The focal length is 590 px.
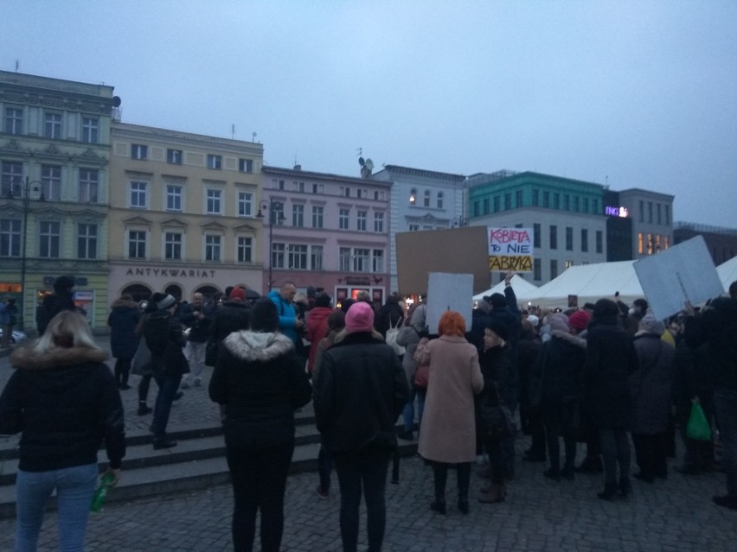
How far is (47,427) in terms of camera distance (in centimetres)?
347

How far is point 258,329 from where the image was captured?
426 cm

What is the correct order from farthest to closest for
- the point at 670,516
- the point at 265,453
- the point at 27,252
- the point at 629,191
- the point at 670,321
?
the point at 629,191
the point at 27,252
the point at 670,321
the point at 670,516
the point at 265,453

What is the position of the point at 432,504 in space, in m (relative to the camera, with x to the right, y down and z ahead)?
(0.64, 2.26, 5.87)

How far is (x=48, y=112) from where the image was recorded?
36094 mm

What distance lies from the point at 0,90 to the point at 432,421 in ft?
126

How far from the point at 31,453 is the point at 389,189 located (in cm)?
4450

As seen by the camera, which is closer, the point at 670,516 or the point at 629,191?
the point at 670,516

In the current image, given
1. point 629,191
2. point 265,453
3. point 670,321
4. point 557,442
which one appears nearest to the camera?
point 265,453

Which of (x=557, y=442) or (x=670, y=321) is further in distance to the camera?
(x=670, y=321)

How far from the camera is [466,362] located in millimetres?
5613

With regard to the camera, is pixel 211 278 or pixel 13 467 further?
pixel 211 278

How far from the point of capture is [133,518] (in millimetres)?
5762

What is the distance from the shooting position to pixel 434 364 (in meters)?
5.70

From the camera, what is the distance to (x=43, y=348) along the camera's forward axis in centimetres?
352

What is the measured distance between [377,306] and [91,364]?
9.69 m

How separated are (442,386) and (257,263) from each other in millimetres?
37756

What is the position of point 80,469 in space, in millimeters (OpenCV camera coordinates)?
(-1707, 1150, 3531)

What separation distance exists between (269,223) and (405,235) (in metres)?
34.5

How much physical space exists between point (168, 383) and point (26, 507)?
3.73 m

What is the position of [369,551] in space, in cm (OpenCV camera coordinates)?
(1, 203, 437)

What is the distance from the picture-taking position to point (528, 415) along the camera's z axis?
8117 mm

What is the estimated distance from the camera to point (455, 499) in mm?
6277
